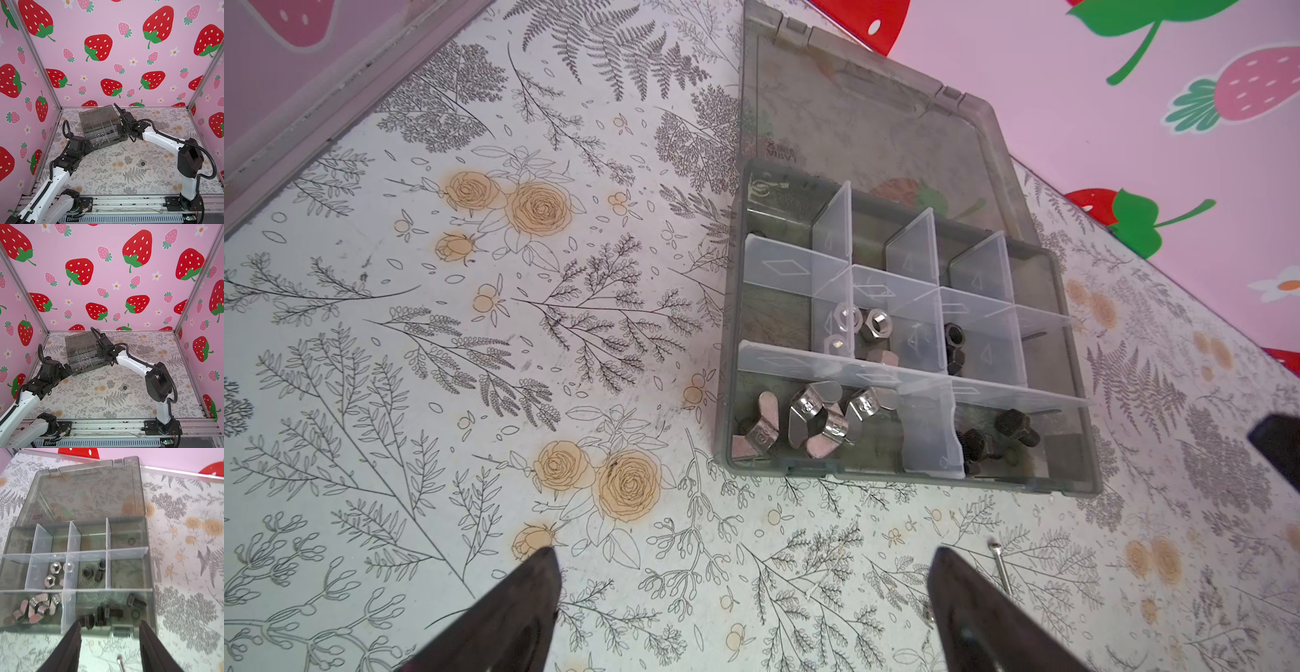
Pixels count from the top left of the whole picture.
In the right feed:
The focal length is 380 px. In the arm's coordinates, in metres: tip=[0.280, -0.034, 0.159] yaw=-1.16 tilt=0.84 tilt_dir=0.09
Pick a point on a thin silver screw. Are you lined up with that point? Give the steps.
Thin silver screw: pixel (1001, 566)
Going straight down, the gripper lands at: (670, 515)
Gap right in the image ≈ 0.255 m
Gap up in the image ≈ -0.043 m
Image right, in the arm's axes = (cos(yaw), sin(yaw)) = (cos(-1.16), sin(-1.16)) = (0.399, -0.917)
Image up, in the arm's axes = (-sin(yaw), cos(yaw)) = (0.917, 0.399)
Move = gap right · image right + gap up · image up = 0.255 · (0.399, -0.917) + (-0.043) · (0.917, 0.399) = (0.062, -0.251) m
New position = tip + move = (0.280, -0.034) + (0.062, -0.251) = (0.342, -0.285) m
Distance to move = √(0.062² + (-0.251)²) = 0.259 m
Lined up (within 0.02 m)? 0.259 ≥ 0.02, so no
